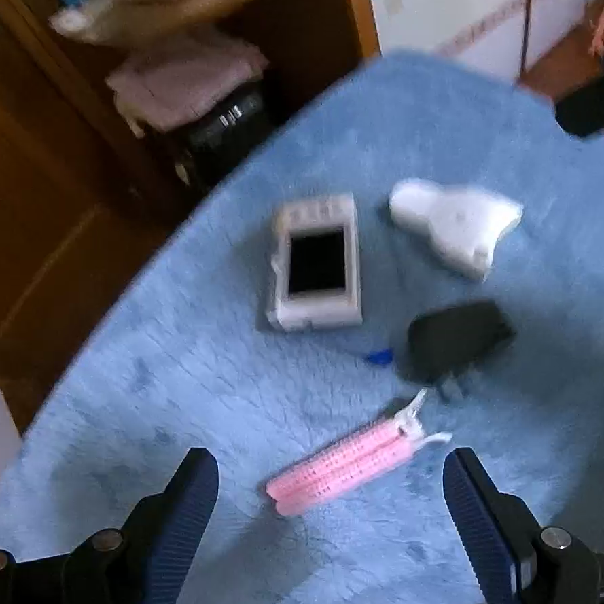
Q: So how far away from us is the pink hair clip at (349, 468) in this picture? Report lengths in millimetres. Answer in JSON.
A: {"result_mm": 210}
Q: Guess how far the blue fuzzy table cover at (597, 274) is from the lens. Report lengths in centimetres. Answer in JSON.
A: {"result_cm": 22.6}
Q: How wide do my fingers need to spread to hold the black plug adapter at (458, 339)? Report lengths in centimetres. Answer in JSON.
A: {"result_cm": 3.7}
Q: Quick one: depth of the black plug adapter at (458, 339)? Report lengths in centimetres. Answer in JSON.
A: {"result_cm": 21.6}
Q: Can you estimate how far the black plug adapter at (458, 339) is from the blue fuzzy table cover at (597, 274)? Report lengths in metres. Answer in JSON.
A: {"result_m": 0.113}
